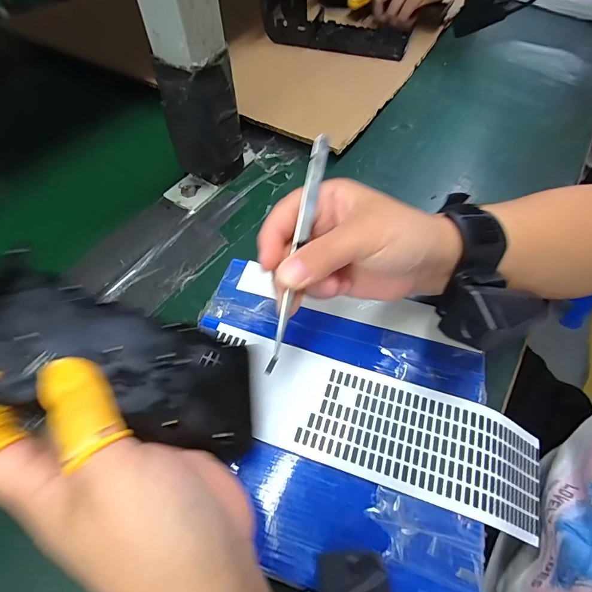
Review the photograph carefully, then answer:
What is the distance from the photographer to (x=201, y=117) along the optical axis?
28.7 cm

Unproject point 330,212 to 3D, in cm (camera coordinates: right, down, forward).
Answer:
(2.0, -4.8, 20.3)

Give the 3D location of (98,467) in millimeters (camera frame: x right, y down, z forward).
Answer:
(-66, 57, 124)

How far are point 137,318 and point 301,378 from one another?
4.41 inches

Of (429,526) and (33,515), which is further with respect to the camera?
(429,526)

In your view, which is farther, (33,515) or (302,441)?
(302,441)

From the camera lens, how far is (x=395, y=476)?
0.219m

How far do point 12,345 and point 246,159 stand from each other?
28.4 centimetres

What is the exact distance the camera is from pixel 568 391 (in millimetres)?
398

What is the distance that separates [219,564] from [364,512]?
0.372 feet

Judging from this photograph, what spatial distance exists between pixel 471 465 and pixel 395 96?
1.404 feet

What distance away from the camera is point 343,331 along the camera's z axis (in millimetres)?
270

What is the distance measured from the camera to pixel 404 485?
0.217 meters

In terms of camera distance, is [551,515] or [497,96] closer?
[551,515]

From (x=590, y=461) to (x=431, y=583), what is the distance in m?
0.134

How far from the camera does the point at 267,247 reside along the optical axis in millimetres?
188

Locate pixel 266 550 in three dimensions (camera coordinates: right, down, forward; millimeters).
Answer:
(-16, 138, 202)

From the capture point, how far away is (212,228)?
1.081 feet

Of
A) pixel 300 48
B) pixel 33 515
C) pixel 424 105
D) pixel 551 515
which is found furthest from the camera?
pixel 300 48

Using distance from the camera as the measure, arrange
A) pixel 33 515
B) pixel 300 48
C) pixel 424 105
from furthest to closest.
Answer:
pixel 300 48 > pixel 424 105 > pixel 33 515

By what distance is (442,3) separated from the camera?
51.9 centimetres

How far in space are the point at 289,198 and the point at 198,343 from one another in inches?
4.18

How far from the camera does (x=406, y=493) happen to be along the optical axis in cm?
21.5
